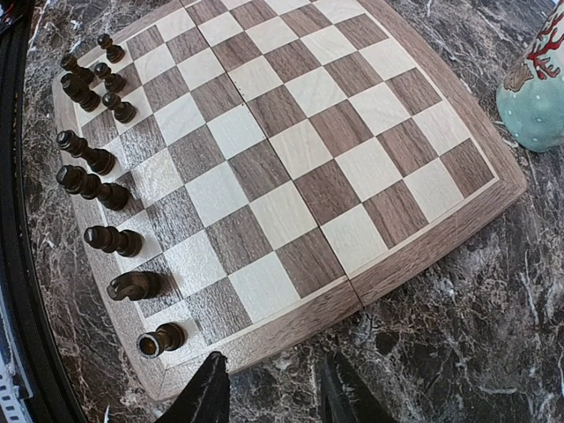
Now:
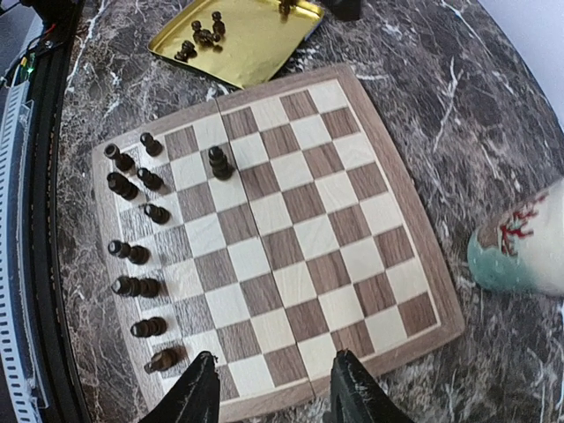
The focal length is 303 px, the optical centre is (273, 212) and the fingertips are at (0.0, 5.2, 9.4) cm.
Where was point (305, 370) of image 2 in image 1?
[339, 264]
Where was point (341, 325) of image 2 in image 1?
[374, 190]
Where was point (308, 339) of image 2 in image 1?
[335, 218]
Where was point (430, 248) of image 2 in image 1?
[457, 90]
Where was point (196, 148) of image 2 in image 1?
[162, 41]
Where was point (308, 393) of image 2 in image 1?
[351, 299]
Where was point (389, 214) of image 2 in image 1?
[397, 58]
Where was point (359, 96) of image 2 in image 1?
out of view
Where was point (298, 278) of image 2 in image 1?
[303, 140]
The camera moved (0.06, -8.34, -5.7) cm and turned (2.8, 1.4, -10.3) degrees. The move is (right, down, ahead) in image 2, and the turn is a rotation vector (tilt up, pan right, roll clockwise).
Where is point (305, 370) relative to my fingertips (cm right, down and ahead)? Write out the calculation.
Same point in image 1: (339, 264)
Lens distortion: too large to triangulate
Estimated depth ~ 21.7 cm
Right of the camera ~ 2.5 cm
Down from the camera ~ 12.5 cm
From the fingertips = (right, down, depth) - fingertips = (2.5, 12.5, 21.7) - (0.0, 5.2, 9.4) = (2.5, 7.3, 12.3) cm
Between the fingers? no
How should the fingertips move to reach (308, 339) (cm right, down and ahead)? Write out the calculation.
Same point in image 1: (335, 218)
Lens distortion: too large to triangulate
Estimated depth ~ 22.3 cm
Right of the camera ~ 2.7 cm
Down from the camera ~ 10.0 cm
From the fingertips = (right, down, depth) - fingertips = (2.7, 10.0, 22.3) - (0.0, 5.2, 9.4) = (2.7, 4.8, 12.9) cm
Between the fingers? no
